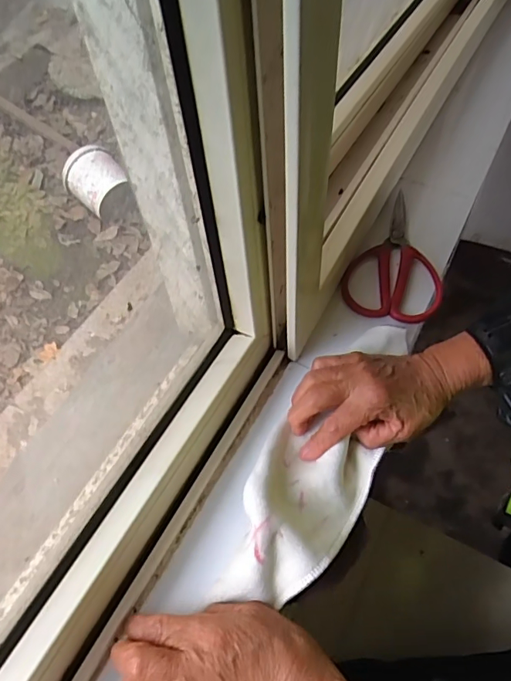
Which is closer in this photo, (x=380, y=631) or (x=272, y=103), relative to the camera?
(x=272, y=103)

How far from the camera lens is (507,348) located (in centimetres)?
38.1

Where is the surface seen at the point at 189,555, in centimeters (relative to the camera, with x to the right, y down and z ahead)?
(-5.2, 16.8, 36.8)

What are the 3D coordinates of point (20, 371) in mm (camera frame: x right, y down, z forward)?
(-876, 116, 1755)

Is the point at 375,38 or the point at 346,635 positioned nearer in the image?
the point at 346,635

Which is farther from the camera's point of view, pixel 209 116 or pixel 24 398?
pixel 24 398

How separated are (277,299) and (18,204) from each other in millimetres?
2362

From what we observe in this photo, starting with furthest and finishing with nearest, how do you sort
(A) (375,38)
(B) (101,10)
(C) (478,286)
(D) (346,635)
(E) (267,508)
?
(C) (478,286), (A) (375,38), (D) (346,635), (E) (267,508), (B) (101,10)

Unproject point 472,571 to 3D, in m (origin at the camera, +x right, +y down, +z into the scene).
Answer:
(0.275, 0.293, 0.597)

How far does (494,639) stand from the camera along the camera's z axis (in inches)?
21.28

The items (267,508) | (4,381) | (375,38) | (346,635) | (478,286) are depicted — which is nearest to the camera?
(267,508)

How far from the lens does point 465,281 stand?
1.401m

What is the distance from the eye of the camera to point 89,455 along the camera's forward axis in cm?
44.0

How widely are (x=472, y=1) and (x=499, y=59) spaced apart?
0.394ft

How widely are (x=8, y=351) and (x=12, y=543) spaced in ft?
5.219

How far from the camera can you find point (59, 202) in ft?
7.708

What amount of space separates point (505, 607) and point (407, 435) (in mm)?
352

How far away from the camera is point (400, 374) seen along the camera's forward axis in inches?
15.37

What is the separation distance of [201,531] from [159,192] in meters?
0.260

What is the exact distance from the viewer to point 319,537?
1.140 ft

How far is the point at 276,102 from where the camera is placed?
252 millimetres

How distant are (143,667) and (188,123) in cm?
32.3

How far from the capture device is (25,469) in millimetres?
428
